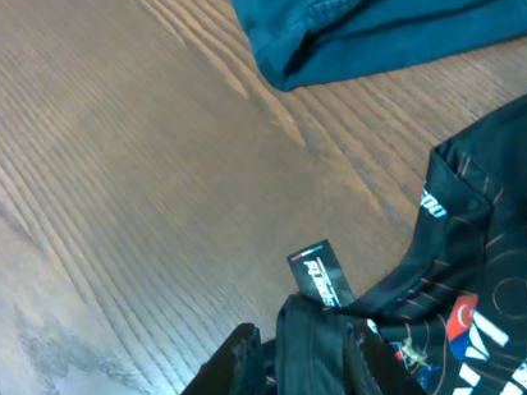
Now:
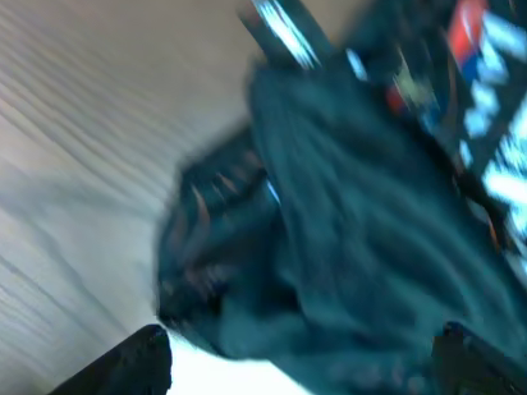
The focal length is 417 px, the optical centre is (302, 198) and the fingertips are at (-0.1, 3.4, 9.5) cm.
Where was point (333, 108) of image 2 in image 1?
[342, 359]
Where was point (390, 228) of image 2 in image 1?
out of view
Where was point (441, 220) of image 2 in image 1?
out of view
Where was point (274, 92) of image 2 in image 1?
[302, 333]
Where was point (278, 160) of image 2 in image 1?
[290, 388]
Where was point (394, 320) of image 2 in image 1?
out of view
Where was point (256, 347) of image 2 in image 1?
out of view
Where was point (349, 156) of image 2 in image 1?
out of view
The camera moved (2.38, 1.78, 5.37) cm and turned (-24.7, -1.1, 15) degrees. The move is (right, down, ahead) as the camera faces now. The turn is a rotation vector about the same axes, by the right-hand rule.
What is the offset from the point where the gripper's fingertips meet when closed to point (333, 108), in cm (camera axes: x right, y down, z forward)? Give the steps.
Match in image 1: (342, 359)
Lens distortion: small
With the camera's turn undone = (342, 359) rotated by (24.7, 1.1, -15) degrees = (363, 158)
Parallax in y = 158 − 108 = 50 px
Pixels from centre = 158 − 198 = -40 px
Depth = (focal length × move down − pixels from centre × move ahead) ÷ parallax = (417 × 1.78 − (-40) × 5.37) ÷ 50 = (742.26 − (-214.8)) ÷ 50 = 957.06 ÷ 50 = 19.1 cm
Right of the camera = (x − centre x) × depth ÷ focal length = (333 − 302) × 19.1 ÷ 417 = 1.4 cm
Down from the camera = (y − centre y) × depth ÷ focal length = (108 − 198) × 19.1 ÷ 417 = -4.1 cm
From the fingertips = (right, down, depth) − fingertips = (1.4, -4.1, 19.1) − (-0.1, 3.4, 9.5) = (1.5, -7.5, 9.6) cm
Would closing now pinch that exact spot? no
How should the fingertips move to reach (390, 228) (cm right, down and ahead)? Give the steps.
Match in image 1: out of view, so can't triangulate
Estimated depth ≈ 20.4 cm
Right of the camera = (x − centre x) × depth ÷ focal length = (390 − 302) × 20.4 ÷ 417 = 4.3 cm
Down from the camera = (y − centre y) × depth ÷ focal length = (228 − 198) × 20.4 ÷ 417 = 1.5 cm
From the fingertips = (right, down, depth) − fingertips = (4.3, 1.5, 20.4) − (-0.1, 3.4, 9.5) = (4.4, -1.9, 10.9) cm
Would closing now pinch that exact spot? no
